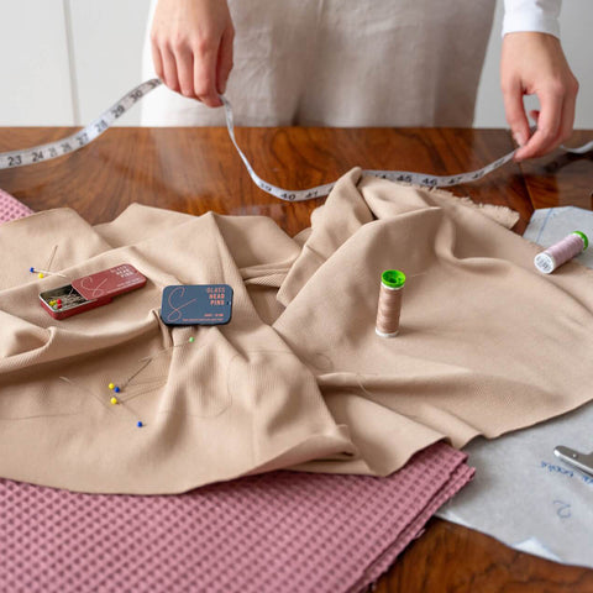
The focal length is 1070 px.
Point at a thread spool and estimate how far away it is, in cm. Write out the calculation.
Location: (389, 303)
Endpoints: (386, 336), (393, 269)
Size in pixels = √((393 − 386)² + (336 − 269)²) = 67 px
Physical size ≈ 5.2 cm
Distance = focal length × physical size / size in pixels = 1070 × 5.2 / 67 = 83.0 cm
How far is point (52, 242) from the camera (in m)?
0.929
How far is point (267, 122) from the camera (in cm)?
117.0
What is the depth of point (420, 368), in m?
0.821
